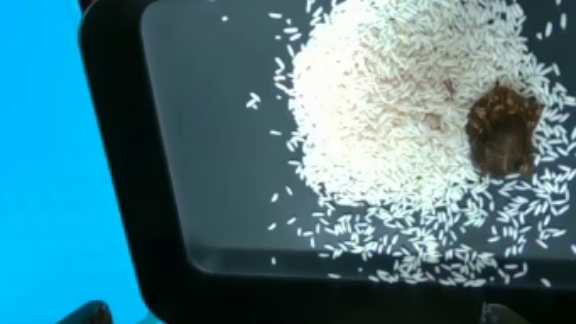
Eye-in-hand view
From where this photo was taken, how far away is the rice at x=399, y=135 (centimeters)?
26.9
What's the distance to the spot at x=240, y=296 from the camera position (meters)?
0.331
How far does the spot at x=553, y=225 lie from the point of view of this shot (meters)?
0.275
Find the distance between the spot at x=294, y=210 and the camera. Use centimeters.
30.6
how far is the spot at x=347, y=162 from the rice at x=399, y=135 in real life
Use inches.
1.3
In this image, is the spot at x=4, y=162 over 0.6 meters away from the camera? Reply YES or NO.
NO.
